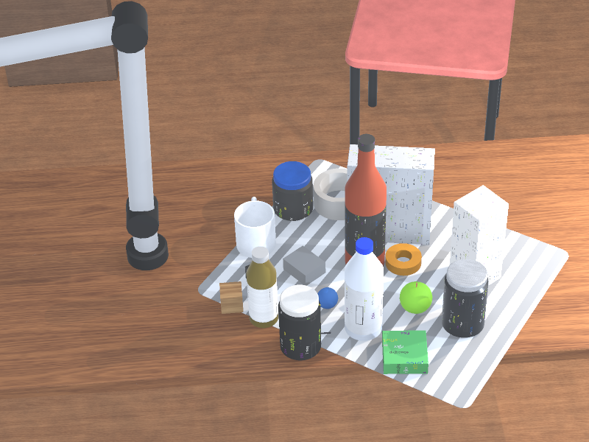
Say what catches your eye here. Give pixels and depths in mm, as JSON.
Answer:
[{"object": "block", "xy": [304, 265], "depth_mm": 2596}, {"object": "bottle", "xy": [365, 202], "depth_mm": 2489}]

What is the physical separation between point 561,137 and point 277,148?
4.679 ft

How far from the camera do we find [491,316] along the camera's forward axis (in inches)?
99.48

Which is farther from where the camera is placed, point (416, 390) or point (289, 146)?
point (289, 146)

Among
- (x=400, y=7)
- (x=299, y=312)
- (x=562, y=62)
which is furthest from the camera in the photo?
(x=562, y=62)

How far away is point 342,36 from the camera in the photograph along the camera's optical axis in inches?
181.25

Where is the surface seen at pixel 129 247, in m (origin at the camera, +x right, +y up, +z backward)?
(-0.316, -0.050, -2.636)

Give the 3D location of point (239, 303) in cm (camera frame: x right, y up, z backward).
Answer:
(-10.1, -15.2, -253.4)

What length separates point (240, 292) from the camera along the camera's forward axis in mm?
2532

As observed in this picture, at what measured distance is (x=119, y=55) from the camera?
2.324m

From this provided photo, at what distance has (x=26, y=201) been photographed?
2.792 m

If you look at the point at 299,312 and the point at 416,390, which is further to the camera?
the point at 416,390

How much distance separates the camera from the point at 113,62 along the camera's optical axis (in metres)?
4.406

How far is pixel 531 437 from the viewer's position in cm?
335.7

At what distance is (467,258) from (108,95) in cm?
213.7

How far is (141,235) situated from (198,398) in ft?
3.245

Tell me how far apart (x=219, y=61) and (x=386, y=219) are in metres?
1.999

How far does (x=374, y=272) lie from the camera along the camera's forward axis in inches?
94.10
